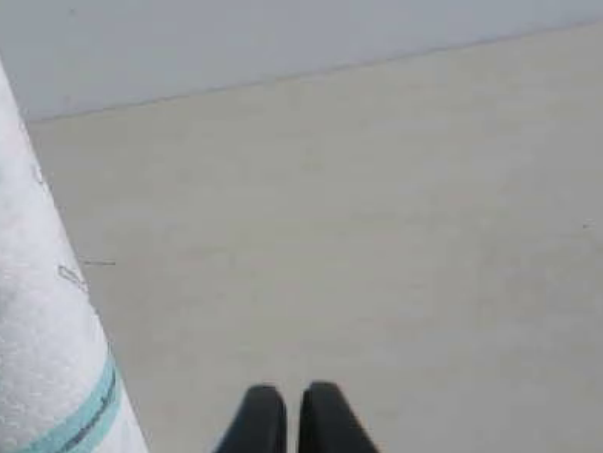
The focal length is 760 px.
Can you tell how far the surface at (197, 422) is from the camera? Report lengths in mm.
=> 355
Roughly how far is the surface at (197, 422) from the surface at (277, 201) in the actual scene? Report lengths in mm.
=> 192
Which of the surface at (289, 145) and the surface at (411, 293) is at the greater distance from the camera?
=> surface at (289, 145)
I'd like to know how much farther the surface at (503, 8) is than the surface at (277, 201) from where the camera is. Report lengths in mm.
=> 148
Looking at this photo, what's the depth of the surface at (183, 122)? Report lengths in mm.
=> 638
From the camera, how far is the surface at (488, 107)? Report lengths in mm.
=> 574
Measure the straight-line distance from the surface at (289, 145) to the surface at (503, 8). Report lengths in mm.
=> 237
